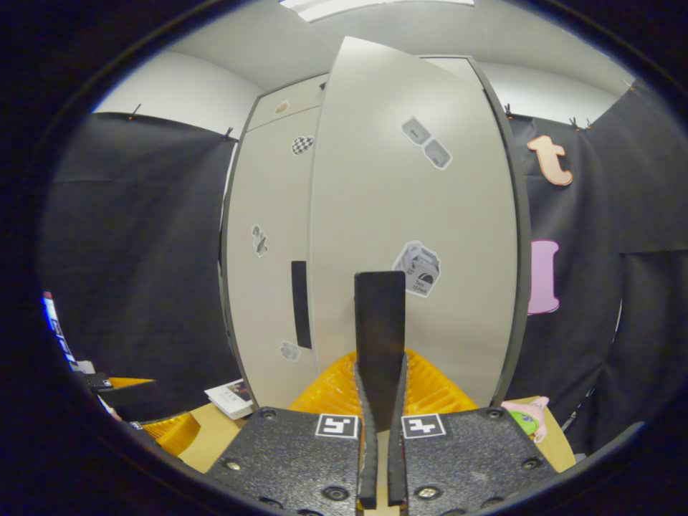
Measured from the camera, the farther of the booklet at (x=229, y=396) and point (x=428, y=135) is the booklet at (x=229, y=396).
In the comparison between point (x=282, y=170) and point (x=521, y=259), the closer to the camera is point (x=521, y=259).
Out of point (x=303, y=178) and point (x=240, y=392), the one further from the camera is point (x=240, y=392).
The camera sees point (x=463, y=141) at a depth of 8.4 in.
From where the picture was taken, point (x=461, y=226) is about 8.1 in away.
A straight line from point (x=461, y=226) to the booklet at (x=229, y=396) would be 34.3 in long.
